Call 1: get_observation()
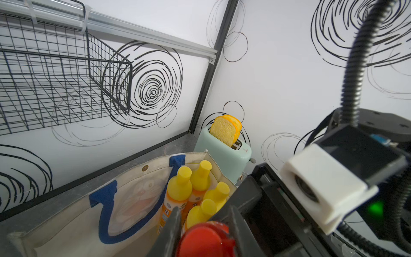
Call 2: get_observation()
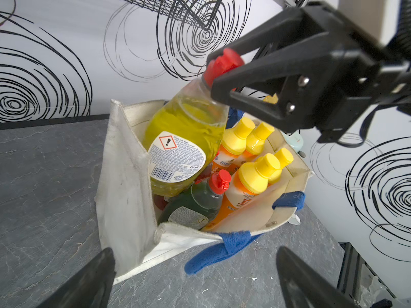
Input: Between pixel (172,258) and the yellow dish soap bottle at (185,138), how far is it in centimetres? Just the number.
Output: 27
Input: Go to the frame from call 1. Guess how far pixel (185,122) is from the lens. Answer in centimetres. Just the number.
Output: 82
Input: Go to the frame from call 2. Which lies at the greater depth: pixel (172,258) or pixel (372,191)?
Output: pixel (372,191)
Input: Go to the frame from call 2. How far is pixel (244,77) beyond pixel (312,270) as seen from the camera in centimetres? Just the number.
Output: 5
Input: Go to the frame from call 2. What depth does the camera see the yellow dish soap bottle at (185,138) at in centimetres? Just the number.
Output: 17
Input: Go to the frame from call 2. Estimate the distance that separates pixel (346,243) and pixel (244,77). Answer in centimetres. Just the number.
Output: 83
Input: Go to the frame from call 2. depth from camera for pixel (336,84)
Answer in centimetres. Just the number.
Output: 12
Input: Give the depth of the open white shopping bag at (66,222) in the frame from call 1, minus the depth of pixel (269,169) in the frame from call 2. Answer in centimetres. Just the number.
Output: -8
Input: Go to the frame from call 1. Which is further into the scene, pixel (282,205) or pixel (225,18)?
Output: pixel (225,18)
